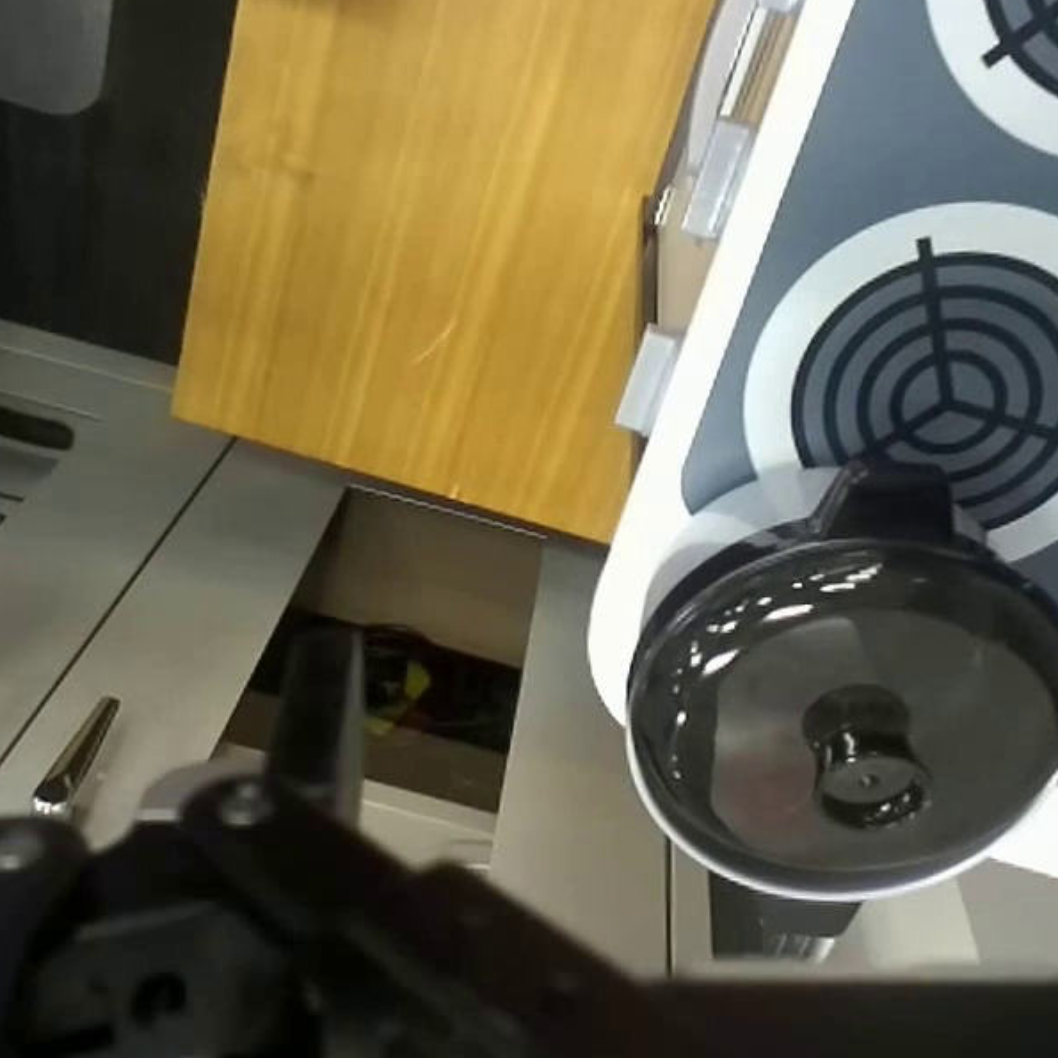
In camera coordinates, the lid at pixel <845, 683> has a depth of 0.337 m.
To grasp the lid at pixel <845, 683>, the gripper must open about 0.120 m.
